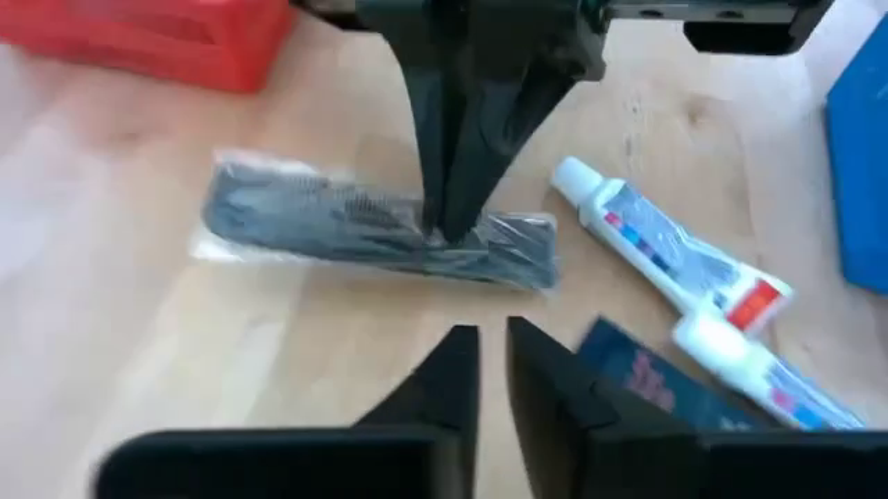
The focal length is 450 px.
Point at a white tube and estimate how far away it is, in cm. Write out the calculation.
Location: (704, 282)
Edge pixels: (552, 183), (767, 319)
Size in the image = sqrt((767 - 552)**2 + (319 - 183)**2) = 254 px
Actual size ~ 9.9 cm
Distance = focal length * actual size / size in the image = 450 * 9.9 / 254 = 17.5 cm
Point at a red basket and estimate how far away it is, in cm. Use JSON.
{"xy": [201, 42], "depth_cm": 19.1}
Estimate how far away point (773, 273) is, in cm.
19.8
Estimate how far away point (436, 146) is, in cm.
14.8
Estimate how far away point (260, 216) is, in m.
0.140
